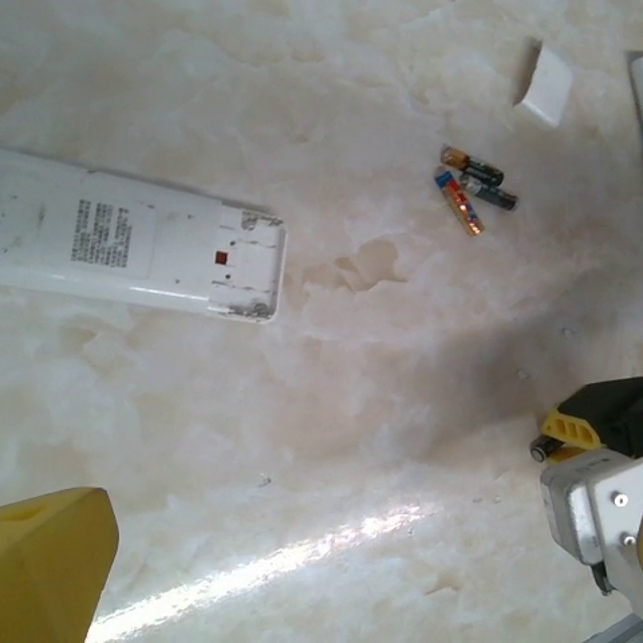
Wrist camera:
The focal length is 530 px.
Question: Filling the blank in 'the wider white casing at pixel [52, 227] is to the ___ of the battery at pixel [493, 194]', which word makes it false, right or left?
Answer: right

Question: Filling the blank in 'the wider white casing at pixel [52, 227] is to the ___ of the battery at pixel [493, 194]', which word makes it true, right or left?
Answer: left

